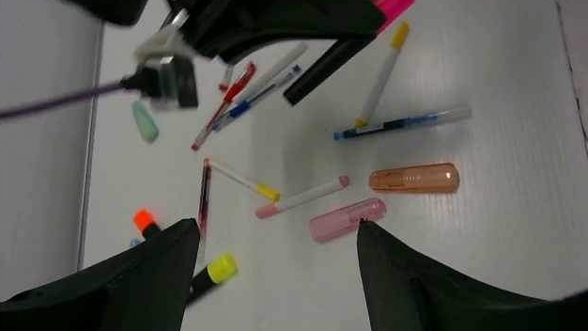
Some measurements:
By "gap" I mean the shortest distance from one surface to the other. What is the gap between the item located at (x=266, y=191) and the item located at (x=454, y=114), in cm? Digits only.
9
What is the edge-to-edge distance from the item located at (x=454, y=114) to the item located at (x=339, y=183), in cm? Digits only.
4
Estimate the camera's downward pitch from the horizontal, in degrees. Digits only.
57
